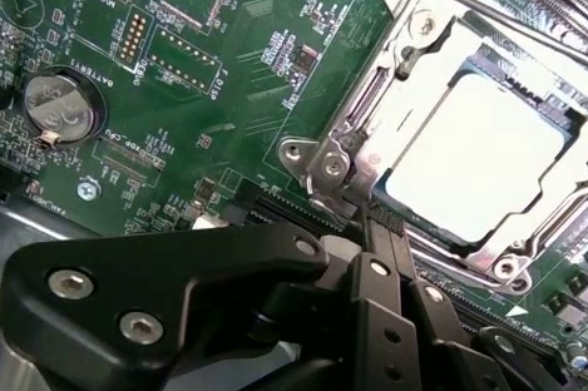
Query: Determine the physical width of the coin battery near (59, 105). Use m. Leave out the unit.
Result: 0.023
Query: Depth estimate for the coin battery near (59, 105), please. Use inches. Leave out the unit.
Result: 5.7
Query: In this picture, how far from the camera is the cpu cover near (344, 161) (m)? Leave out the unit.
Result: 0.150
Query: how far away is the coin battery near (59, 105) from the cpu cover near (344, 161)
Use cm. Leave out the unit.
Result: 8.5
